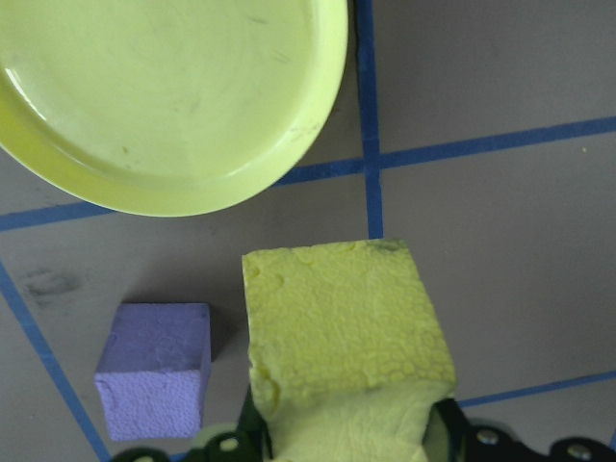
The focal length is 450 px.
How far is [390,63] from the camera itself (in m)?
0.233

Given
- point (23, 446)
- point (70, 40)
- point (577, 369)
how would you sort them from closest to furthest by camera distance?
point (70, 40)
point (23, 446)
point (577, 369)

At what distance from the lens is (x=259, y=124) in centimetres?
23.3

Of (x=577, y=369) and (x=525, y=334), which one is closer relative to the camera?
(x=525, y=334)

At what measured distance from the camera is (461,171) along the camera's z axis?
272 mm

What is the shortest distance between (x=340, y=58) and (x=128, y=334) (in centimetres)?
19.3

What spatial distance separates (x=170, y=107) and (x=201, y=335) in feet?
0.433

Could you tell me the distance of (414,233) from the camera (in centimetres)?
29.0

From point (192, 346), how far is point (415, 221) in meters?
0.157

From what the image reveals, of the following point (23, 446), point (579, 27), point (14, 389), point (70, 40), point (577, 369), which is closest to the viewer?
point (70, 40)

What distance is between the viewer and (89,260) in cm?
27.0

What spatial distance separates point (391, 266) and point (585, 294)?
266 millimetres

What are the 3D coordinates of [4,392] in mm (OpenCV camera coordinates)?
(-220, 116, 315)

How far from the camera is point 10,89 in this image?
0.211 meters

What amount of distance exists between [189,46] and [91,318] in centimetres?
18.6

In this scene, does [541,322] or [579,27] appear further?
[541,322]

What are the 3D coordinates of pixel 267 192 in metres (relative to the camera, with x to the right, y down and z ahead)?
(-0.026, -0.023, 0.262)

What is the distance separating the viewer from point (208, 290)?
0.292 metres

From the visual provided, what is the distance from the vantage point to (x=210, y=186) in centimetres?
23.9

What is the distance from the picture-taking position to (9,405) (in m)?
0.323

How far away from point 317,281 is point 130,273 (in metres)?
0.175

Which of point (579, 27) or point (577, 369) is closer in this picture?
point (579, 27)

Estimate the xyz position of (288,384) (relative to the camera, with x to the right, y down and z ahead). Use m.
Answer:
(-0.006, 0.042, 0.120)
